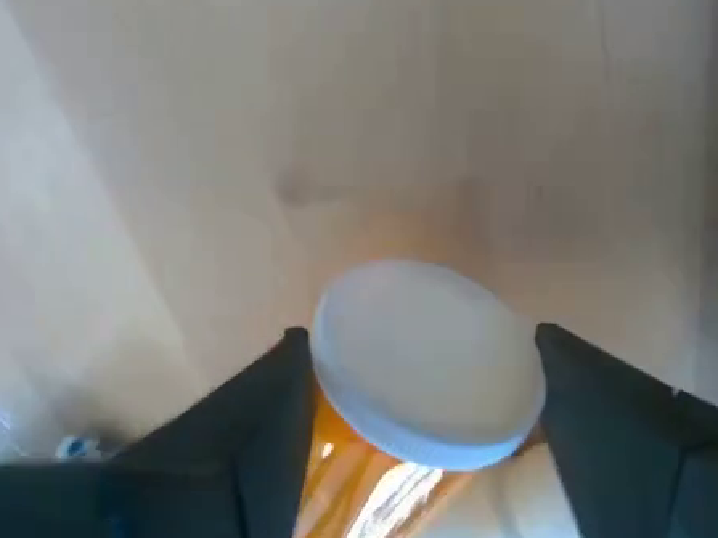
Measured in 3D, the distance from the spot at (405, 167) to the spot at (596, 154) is 4.4cm.
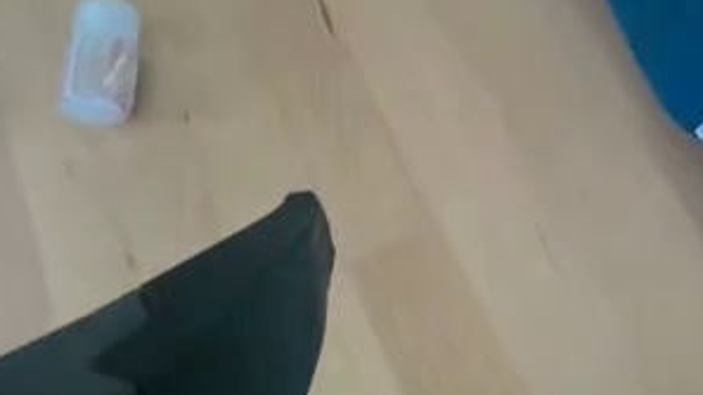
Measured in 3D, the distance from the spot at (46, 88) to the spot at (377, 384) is 25.5cm.
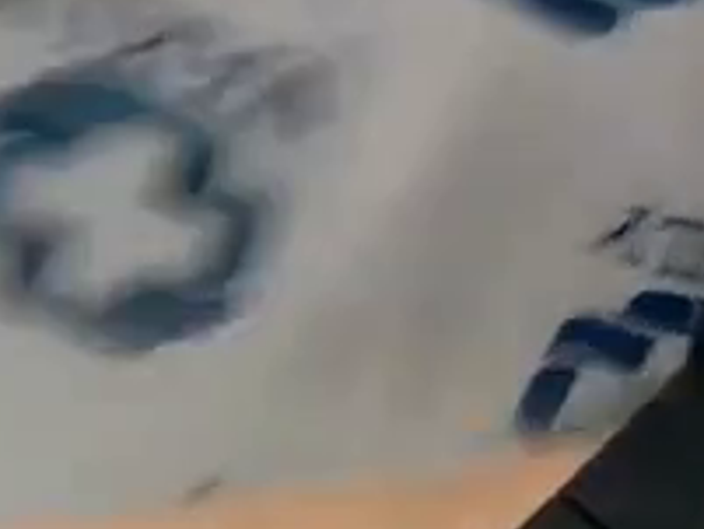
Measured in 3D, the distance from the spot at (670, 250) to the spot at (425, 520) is 5.8cm.
